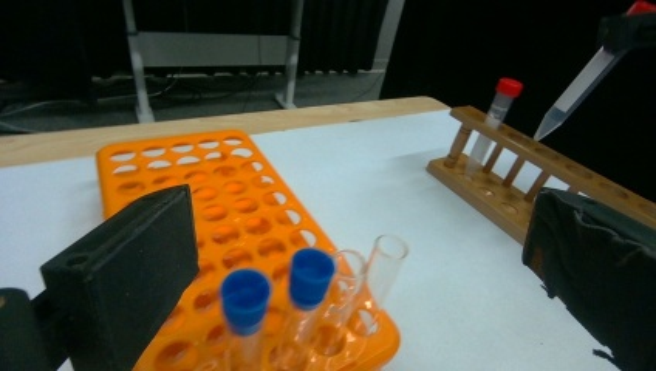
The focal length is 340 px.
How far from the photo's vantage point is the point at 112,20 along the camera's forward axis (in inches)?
66.33

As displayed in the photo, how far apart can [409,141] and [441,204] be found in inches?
5.43

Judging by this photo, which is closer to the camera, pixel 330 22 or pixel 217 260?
pixel 217 260

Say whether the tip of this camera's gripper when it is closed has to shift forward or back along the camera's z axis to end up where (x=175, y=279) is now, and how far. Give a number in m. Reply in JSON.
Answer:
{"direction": "back", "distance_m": 0.035}

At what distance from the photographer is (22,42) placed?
132.2 centimetres

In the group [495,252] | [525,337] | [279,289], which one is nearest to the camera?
[279,289]

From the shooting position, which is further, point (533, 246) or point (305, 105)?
point (305, 105)

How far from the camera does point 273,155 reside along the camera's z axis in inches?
15.31

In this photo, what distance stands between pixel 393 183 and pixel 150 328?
0.337 m

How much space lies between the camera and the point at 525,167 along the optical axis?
47.0 cm

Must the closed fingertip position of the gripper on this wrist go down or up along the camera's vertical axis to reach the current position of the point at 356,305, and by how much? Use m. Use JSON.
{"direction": "down", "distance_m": 0.053}

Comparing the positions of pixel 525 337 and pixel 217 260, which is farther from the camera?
pixel 525 337

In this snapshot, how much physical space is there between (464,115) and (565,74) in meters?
0.769

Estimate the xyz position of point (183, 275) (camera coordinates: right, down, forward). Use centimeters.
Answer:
(-3.5, 2.2, 8.2)

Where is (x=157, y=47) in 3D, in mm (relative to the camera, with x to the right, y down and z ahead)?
(-750, -609, 1462)

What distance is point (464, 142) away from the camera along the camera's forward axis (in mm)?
388

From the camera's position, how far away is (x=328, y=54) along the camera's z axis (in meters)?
2.397

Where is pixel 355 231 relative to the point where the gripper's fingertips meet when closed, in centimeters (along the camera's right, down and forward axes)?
(1.5, 3.4, 19.6)

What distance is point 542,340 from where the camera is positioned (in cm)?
24.9

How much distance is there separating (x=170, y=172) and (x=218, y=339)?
142 mm

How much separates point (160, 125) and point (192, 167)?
0.210 meters

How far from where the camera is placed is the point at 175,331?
0.161m

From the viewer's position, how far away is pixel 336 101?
7.009 feet

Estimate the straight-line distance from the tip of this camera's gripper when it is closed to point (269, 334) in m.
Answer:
0.095

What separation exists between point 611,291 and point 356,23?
2.591 meters

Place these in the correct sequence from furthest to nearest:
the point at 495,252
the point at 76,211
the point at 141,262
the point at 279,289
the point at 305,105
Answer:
the point at 305,105 > the point at 495,252 > the point at 76,211 > the point at 279,289 > the point at 141,262

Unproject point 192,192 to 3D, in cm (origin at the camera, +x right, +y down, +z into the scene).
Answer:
(-9.8, 0.5, 24.3)
